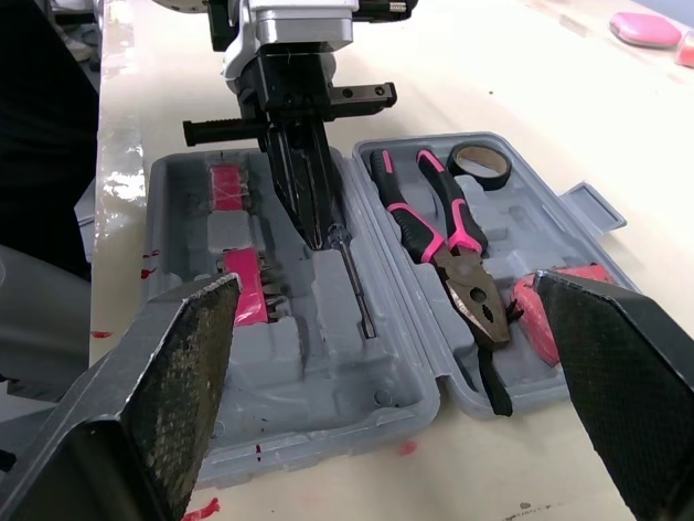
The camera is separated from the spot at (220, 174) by 0.28 m.
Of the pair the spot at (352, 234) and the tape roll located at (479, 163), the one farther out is the tape roll located at (479, 163).
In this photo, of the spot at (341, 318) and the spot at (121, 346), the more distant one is the spot at (341, 318).
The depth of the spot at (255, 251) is 0.23 m.
